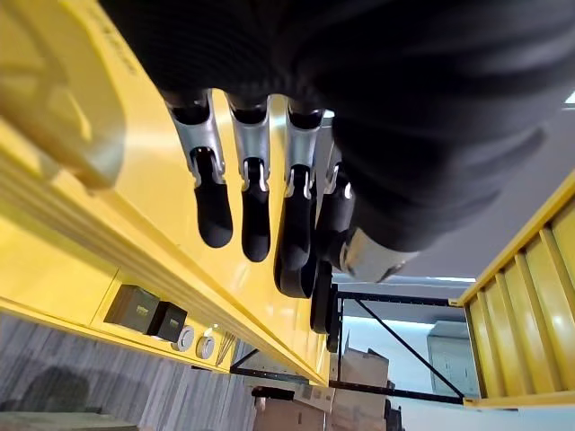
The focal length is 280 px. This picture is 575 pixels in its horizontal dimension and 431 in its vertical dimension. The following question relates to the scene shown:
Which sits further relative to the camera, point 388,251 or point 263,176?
point 263,176

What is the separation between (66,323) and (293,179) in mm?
726

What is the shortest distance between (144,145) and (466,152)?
203mm

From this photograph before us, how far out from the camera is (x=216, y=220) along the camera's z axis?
0.459 ft

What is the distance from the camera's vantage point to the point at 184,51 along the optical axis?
0.07 metres

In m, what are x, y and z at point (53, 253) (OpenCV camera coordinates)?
(-0.497, 0.044, 0.580)

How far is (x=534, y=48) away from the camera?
0.143 feet

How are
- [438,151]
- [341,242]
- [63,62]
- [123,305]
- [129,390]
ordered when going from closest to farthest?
[438,151]
[341,242]
[63,62]
[123,305]
[129,390]

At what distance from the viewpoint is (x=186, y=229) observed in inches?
9.34

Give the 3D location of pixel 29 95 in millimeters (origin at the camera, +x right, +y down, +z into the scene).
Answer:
(-125, -65, 131)

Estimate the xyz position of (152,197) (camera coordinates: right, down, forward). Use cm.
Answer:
(-10.2, -2.5, 20.2)

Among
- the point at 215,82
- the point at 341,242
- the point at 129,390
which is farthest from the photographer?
the point at 129,390

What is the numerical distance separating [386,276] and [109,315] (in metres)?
0.80

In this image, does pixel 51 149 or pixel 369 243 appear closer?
pixel 369 243

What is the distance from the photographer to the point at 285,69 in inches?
2.68

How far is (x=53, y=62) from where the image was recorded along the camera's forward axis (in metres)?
0.14

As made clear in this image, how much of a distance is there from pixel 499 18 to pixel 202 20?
0.06 m

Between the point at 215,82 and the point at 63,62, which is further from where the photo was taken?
the point at 63,62

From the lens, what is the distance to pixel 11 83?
0.405 ft

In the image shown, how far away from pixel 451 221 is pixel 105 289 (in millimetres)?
812

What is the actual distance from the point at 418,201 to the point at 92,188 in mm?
175

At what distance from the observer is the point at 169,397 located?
3.914 feet

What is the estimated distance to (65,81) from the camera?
14.7cm
